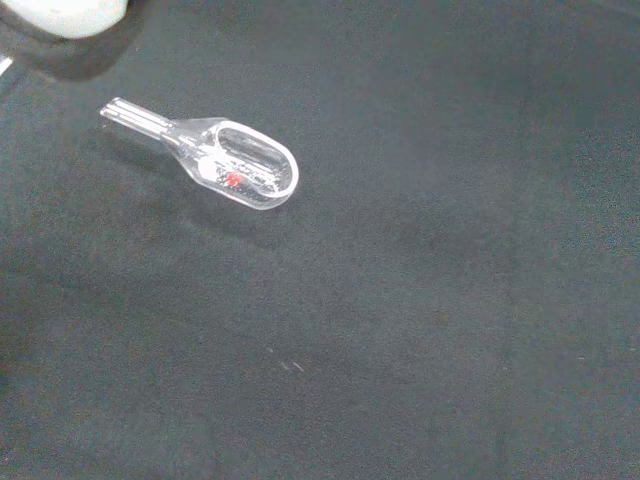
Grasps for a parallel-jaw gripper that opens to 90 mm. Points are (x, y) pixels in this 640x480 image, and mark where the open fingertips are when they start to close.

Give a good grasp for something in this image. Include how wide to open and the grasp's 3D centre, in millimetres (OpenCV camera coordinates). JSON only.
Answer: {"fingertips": [[187, 188], [251, 126]], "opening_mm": 55, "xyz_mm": [-53, -44, 318]}

